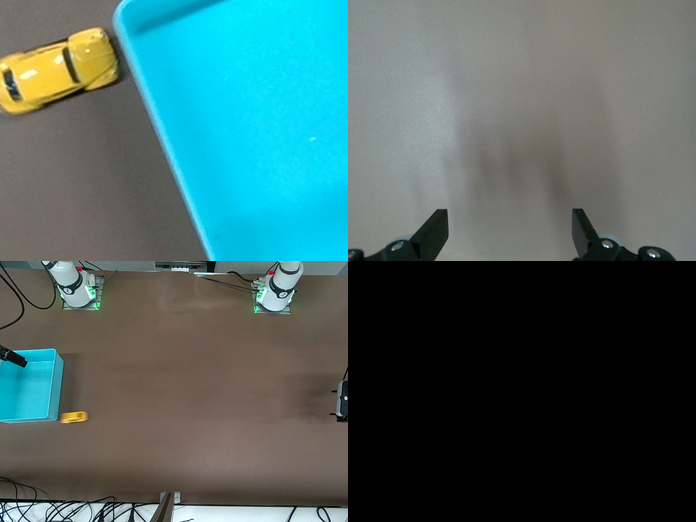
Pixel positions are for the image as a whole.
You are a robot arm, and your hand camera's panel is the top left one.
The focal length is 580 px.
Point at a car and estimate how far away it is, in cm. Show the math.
Pixel: (51, 70)
Edges: (42, 47), (60, 99)
Size in the image = sqrt((60 - 42)^2 + (99 - 47)^2) = 55 px
True size ≈ 4.5 cm
Distance from the camera = focal length * true size / size in the image = 580 * 4.5 / 55 = 47.5 cm
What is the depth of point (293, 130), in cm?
50.4
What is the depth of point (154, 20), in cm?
47.8
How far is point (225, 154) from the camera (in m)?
0.509
